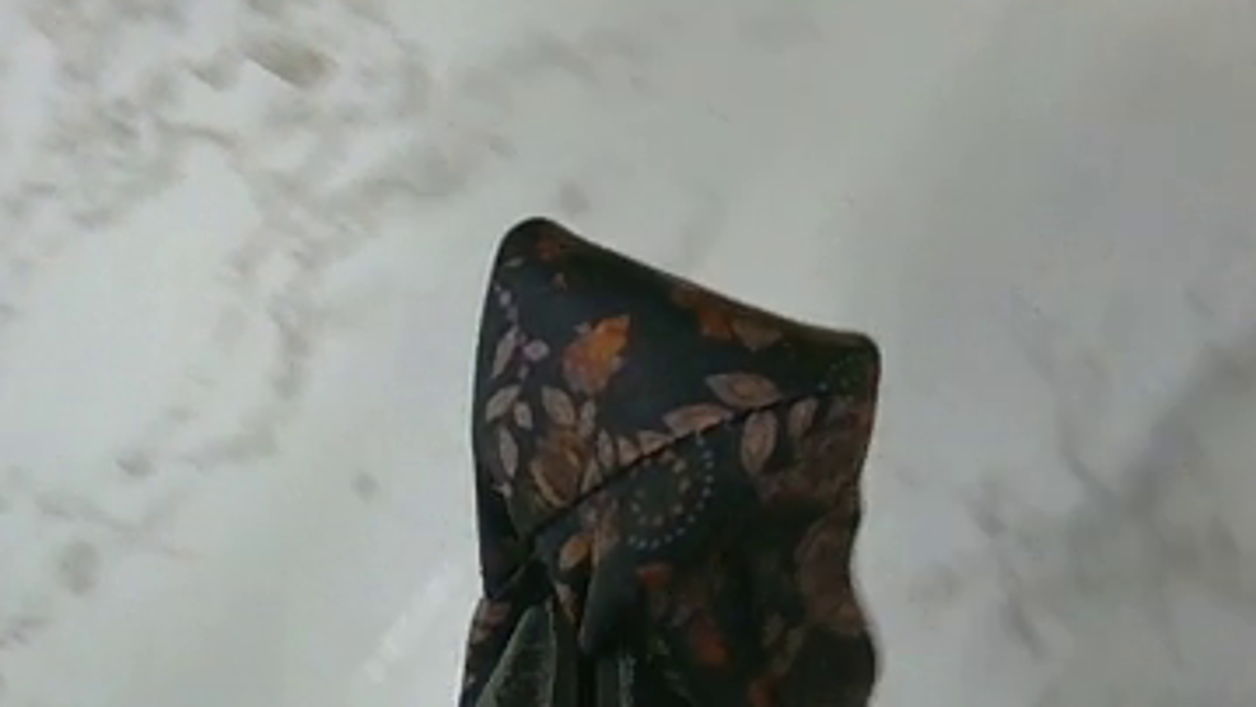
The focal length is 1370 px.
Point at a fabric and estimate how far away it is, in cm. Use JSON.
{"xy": [673, 439], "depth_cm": 12.9}
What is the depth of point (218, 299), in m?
0.331
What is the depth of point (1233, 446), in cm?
24.1
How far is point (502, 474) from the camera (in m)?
0.140
